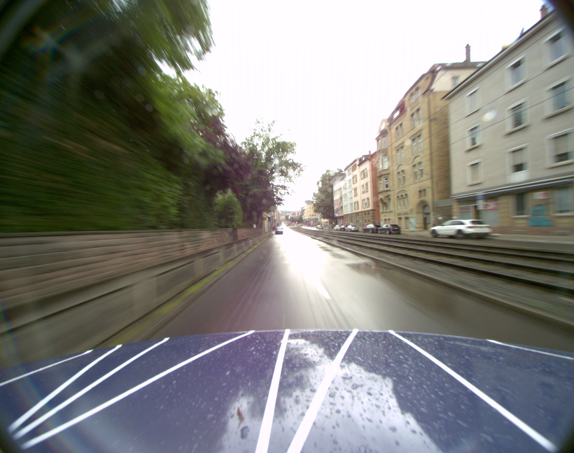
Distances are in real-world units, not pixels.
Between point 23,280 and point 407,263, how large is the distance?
10.6 metres

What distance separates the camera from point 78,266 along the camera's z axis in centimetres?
429

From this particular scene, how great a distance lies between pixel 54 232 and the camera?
4264 millimetres

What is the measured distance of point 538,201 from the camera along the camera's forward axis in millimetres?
14600

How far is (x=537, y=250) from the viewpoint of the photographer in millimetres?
10011

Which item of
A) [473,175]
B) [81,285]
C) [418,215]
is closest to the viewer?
[81,285]

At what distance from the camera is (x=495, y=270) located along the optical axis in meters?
6.45

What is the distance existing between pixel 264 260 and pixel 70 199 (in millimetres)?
7032

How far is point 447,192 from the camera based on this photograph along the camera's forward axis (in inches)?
968

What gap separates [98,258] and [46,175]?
195 cm

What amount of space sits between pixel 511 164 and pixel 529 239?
20.6ft

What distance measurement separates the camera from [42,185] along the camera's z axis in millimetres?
3916

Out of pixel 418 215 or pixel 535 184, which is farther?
pixel 418 215

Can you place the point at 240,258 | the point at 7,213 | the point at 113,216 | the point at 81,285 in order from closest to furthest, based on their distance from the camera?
the point at 7,213 < the point at 81,285 < the point at 113,216 < the point at 240,258

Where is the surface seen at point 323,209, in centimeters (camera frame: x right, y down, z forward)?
(1389, -735, 7817)

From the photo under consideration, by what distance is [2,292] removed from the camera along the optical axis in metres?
3.14

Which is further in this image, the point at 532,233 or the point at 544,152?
the point at 532,233

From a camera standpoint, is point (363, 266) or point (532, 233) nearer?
point (363, 266)

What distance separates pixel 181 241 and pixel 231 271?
9.17 ft

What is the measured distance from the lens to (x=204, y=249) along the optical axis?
36.3 feet

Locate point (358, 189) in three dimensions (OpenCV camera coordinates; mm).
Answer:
(16812, -9481, 48323)

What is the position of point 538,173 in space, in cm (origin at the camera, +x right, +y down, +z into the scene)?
(1800, -400, 1452)

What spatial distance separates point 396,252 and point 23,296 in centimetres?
1320
